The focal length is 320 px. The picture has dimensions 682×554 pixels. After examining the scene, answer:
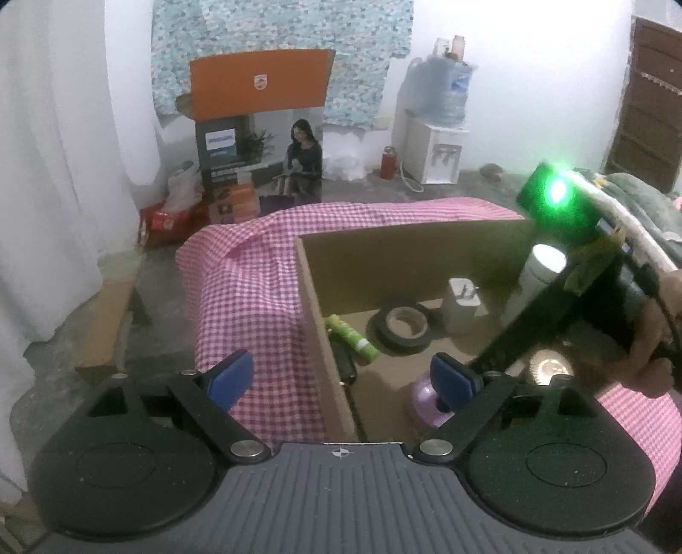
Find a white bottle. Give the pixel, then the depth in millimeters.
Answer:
(539, 276), 291 millimeters

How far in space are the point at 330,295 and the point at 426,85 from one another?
5.429 feet

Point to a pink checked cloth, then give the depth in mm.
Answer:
(251, 298), 361 mm

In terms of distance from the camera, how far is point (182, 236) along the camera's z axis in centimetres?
114.5

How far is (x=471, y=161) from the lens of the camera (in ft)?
6.35

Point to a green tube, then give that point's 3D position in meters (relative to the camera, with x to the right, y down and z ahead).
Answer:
[351,339], at (0.008, 0.053, 0.325)

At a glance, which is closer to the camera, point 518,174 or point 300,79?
point 300,79

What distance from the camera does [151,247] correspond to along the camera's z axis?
1134 millimetres

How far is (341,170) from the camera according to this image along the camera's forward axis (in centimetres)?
169.4

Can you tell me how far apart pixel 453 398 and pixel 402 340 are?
8.29 inches

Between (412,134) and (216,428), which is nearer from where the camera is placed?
(216,428)

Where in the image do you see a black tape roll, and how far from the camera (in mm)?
(403, 324), 355 mm

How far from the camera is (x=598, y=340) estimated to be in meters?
0.15

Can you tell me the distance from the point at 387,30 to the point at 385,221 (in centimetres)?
149.6

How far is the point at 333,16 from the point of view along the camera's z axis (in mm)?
1201

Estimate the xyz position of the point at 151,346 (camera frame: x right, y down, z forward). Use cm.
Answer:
(-56.9, 17.9, 83.1)

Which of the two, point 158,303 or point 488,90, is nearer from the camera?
point 158,303

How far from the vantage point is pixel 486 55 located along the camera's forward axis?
144.1 centimetres

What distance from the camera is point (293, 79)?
2.814 feet

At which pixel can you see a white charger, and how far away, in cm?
(463, 305), 32.1 cm

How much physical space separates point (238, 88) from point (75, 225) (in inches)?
29.41

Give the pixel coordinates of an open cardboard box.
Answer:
[318,324]

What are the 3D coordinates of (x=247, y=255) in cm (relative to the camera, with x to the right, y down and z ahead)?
(-13.5, -4.2, 43.9)
